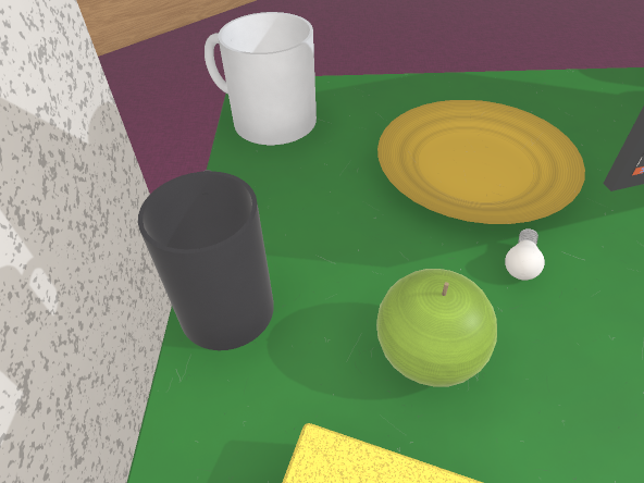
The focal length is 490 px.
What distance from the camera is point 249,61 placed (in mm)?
445

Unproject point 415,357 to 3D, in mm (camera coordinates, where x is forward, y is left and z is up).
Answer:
(287, -54, -68)

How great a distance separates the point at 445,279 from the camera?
301 mm

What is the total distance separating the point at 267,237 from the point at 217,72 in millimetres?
226

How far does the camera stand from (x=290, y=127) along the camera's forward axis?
19.75 inches

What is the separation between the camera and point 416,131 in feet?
1.65

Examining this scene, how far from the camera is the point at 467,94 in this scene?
56.9 cm

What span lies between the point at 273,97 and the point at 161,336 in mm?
504

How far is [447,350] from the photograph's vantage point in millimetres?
280

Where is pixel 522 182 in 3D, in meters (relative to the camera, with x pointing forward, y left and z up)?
(0.456, -0.186, 0.055)

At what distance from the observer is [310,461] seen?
0.26m

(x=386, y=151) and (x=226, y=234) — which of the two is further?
(x=386, y=151)

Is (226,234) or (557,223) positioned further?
(557,223)

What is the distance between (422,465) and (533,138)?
35.7 centimetres

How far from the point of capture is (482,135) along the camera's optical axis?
0.51 metres

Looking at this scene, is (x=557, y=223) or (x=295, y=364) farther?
(x=557, y=223)

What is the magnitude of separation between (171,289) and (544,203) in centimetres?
31.5

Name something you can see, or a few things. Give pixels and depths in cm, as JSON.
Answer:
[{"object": "mug", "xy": [267, 78], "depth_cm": 45.6}, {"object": "plate", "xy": [481, 161], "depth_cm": 47.8}, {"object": "bulb", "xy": [525, 257], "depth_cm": 36.6}]
